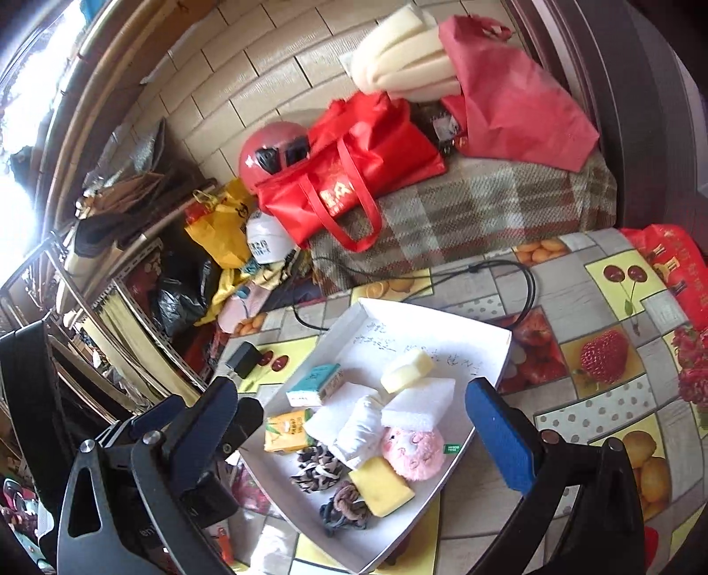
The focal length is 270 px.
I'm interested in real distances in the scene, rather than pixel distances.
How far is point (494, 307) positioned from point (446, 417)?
0.611 feet

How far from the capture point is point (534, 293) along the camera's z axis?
32.9 centimetres

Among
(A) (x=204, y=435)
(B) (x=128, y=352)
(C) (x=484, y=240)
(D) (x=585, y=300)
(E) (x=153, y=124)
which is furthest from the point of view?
(E) (x=153, y=124)

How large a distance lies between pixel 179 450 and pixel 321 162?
0.566 meters

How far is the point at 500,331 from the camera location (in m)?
0.276

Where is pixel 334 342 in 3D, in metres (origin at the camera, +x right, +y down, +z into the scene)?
(-0.027, 0.067, 0.418)

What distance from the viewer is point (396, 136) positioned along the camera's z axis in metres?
0.450

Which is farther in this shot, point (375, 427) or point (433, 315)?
point (433, 315)

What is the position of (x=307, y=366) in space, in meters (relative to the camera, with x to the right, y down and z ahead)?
(-0.064, 0.098, 0.391)

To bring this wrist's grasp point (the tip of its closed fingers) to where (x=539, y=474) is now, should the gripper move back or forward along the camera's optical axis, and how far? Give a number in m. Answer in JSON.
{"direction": "back", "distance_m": 0.079}

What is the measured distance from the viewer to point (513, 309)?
0.340m

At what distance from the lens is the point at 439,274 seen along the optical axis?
0.463 metres

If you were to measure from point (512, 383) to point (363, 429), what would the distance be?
0.176 metres

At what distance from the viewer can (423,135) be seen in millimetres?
469

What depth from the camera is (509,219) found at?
0.472 meters

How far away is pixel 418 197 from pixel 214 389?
1.675 ft

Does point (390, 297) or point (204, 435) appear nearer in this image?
point (204, 435)

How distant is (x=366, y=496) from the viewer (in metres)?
0.215

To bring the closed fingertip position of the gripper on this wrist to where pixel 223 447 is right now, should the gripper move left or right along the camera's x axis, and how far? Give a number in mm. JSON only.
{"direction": "left", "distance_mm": 60}

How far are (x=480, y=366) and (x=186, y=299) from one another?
0.924 meters

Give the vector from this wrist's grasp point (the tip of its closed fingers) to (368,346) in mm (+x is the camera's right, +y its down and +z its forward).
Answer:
(24, 35, 277)

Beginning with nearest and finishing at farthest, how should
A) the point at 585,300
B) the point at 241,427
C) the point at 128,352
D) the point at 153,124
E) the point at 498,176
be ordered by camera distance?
the point at 241,427
the point at 585,300
the point at 498,176
the point at 128,352
the point at 153,124

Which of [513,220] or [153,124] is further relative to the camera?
[153,124]

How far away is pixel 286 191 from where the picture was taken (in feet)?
1.869

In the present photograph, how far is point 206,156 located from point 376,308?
2.986ft

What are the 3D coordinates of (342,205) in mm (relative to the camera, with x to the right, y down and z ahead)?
(-18, -187, 522)

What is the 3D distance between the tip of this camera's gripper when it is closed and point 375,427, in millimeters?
157
